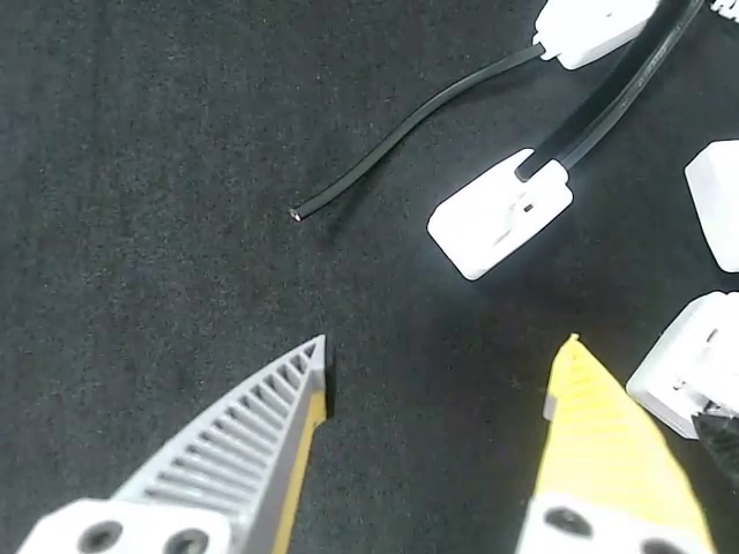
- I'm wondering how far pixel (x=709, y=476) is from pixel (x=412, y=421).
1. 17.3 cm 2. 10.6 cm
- 2
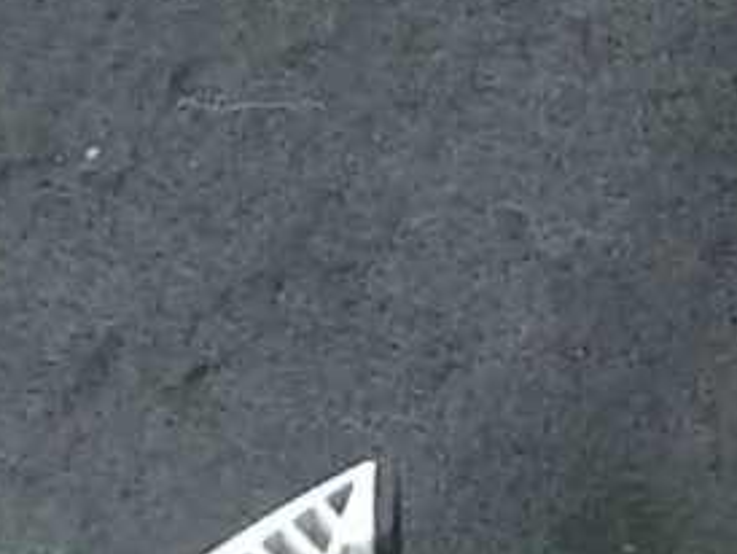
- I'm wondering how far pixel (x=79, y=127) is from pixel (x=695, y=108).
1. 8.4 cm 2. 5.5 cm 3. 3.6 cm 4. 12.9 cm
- 1
